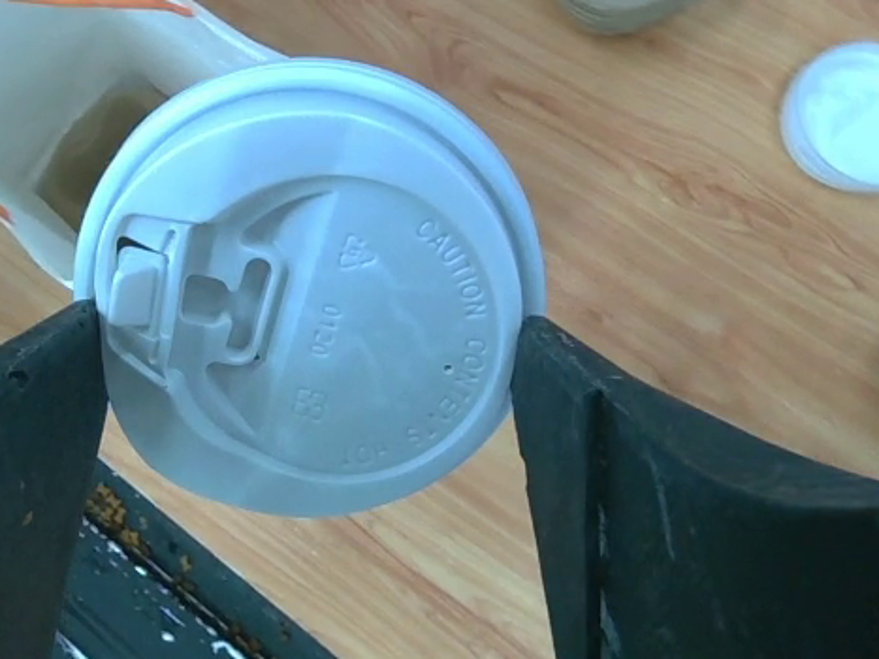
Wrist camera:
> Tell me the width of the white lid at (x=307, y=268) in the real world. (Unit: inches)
3.0 inches.
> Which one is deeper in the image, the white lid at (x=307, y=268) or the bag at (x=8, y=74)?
The bag.
